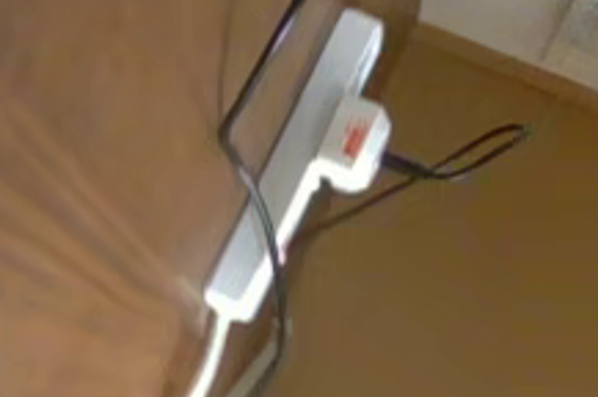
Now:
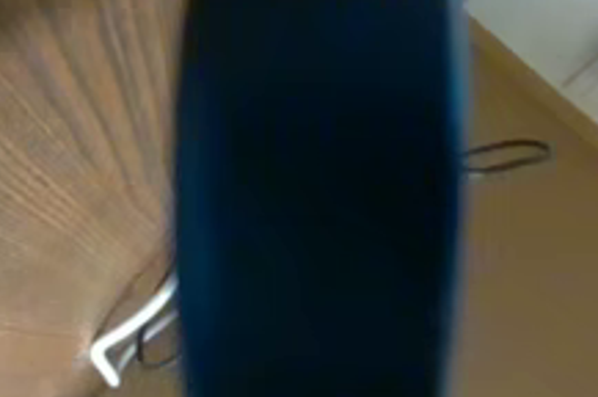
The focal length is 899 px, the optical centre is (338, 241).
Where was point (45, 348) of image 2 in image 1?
out of view
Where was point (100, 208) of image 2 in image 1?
[91, 325]
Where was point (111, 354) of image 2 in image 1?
out of view
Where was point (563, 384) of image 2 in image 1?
out of view
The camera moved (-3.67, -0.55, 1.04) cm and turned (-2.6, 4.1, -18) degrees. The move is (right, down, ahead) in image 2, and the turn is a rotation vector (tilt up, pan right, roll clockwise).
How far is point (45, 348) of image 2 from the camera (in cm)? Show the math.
Same point in image 1: out of view, so can't triangulate
Estimated depth ≈ 45.2 cm
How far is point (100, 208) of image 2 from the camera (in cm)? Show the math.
Same point in image 1: (91, 325)
Lens distortion: small
With the camera's turn undone = (91, 325) rotated by (2.6, -4.1, 18) degrees = (14, 194)
Parallax in x = 14 - 100 = -86 px
Pixels from centre = 14 - 338 = -324 px
Depth = (focal length × move right - pixels from centre × move ahead) / parallax = (899 × (-3.67) - (-324) × 1.04) / (-86) = (-3299.33 - (-336.96)) / (-86) = -2962.37 / (-86) = 34.4 cm
